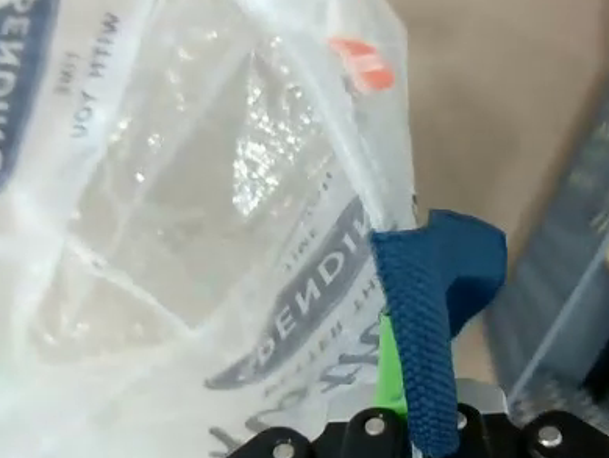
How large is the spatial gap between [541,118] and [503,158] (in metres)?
0.04

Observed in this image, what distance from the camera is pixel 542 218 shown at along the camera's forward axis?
38.0cm

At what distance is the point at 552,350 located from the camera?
1.323 feet

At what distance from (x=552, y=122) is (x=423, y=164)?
0.10m

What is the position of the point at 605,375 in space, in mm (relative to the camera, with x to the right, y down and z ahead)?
(233, 117, 389)

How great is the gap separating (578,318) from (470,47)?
8.62 inches

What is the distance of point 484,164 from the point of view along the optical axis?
0.38 meters

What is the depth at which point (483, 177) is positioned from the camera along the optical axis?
0.38m

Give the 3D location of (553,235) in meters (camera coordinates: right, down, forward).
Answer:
(0.160, 0.004, 0.340)

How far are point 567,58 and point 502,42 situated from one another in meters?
0.05

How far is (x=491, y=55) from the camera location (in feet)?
1.19

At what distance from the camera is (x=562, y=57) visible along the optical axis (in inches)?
13.98

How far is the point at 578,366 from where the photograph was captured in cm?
40.3

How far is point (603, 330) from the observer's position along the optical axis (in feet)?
1.29

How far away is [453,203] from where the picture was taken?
1.268 feet

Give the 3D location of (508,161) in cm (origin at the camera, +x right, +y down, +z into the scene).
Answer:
(14.2, -4.7, 37.5)

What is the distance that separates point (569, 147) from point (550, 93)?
4.2 cm

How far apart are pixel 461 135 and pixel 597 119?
0.327 feet
